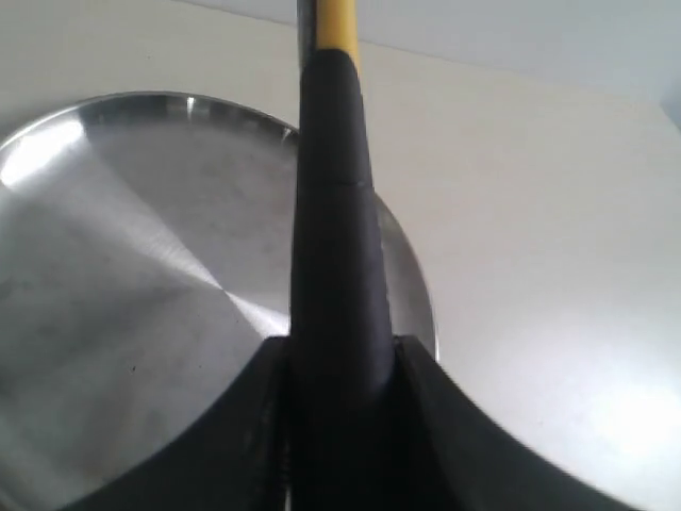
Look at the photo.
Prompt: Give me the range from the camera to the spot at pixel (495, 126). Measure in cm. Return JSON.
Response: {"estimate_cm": 54.2}

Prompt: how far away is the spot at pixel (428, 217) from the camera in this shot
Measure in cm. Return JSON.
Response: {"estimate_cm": 41.4}

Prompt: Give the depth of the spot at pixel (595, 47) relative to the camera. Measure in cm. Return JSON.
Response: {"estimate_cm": 64.0}

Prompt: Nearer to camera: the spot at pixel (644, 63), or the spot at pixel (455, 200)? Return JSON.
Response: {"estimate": "spot at pixel (455, 200)"}

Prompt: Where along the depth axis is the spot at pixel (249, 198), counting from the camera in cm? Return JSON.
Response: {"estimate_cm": 35.3}

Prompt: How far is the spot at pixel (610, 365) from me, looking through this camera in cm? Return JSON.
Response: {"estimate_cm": 40.9}

